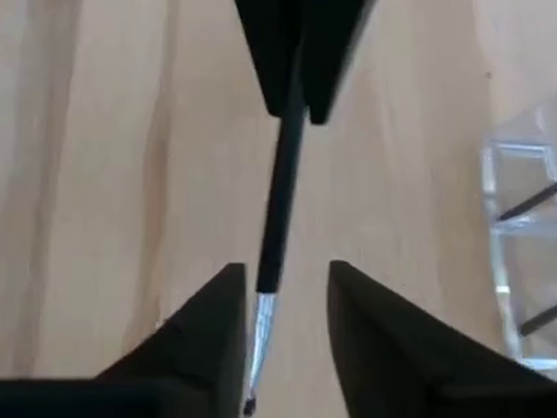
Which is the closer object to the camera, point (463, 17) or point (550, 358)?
point (550, 358)

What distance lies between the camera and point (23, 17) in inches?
8.48

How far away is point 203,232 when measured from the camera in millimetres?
218

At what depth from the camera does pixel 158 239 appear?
21.0cm

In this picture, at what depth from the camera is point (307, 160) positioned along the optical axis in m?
0.25

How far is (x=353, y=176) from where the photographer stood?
25.2 cm

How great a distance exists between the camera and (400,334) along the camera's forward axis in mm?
72

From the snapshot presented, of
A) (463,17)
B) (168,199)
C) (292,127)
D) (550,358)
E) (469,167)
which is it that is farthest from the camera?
(463,17)

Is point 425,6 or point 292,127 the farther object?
point 425,6

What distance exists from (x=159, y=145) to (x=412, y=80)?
15.0cm

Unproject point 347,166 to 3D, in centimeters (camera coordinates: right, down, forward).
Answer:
(3.5, -2.2, 25.2)

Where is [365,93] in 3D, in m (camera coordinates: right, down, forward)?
(0.047, -0.063, 0.268)

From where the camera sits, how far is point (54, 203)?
0.20m

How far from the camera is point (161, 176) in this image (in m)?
0.22

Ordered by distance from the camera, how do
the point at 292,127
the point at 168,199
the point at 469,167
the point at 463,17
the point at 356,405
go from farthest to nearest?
the point at 463,17
the point at 469,167
the point at 168,199
the point at 292,127
the point at 356,405

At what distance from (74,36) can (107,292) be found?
122 millimetres

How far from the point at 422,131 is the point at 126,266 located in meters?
0.17

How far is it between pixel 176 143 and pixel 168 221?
1.50 inches

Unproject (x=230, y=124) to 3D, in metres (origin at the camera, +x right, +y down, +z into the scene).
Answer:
(-0.024, -0.042, 0.237)

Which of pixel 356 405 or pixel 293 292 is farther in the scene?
pixel 293 292

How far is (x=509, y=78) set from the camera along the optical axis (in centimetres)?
30.7

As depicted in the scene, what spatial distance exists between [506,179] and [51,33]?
0.831 feet

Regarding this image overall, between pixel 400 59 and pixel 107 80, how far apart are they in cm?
16.4
